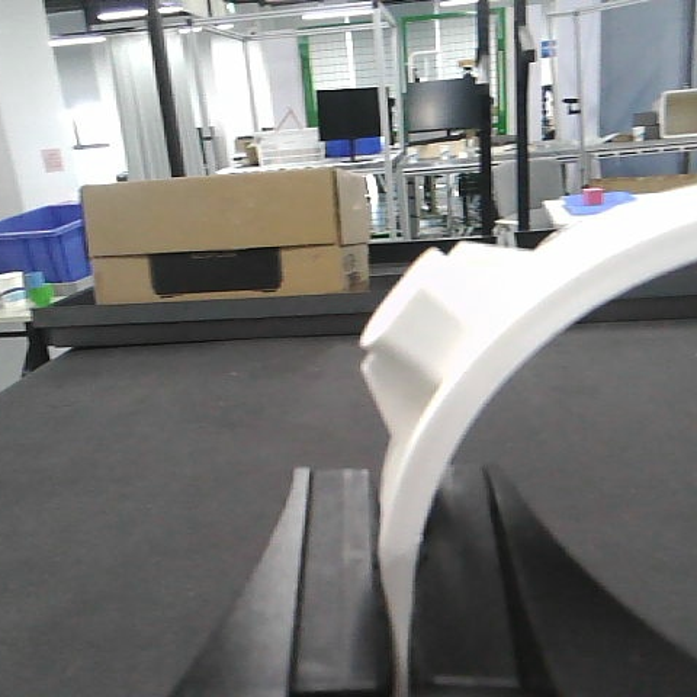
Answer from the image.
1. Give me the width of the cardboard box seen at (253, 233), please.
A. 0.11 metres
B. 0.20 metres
B
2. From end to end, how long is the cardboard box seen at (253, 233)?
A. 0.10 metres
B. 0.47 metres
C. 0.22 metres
B
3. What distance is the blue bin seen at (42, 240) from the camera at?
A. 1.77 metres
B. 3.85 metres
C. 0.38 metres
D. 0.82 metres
A
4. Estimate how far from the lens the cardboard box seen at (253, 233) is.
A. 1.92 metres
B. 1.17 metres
B
